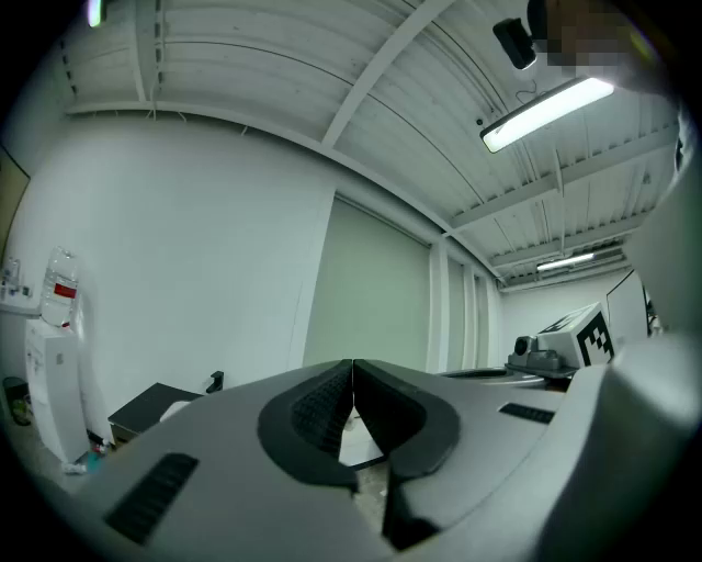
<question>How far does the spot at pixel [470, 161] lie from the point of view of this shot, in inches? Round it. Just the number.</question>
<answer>49</answer>
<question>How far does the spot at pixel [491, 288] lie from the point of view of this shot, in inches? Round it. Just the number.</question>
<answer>124</answer>
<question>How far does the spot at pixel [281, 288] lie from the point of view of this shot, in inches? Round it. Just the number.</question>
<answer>41</answer>
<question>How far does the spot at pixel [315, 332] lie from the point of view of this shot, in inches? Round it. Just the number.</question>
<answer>49</answer>
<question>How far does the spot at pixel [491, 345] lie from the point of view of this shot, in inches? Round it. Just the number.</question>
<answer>107</answer>
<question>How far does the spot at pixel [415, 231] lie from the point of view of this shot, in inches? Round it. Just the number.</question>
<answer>80</answer>
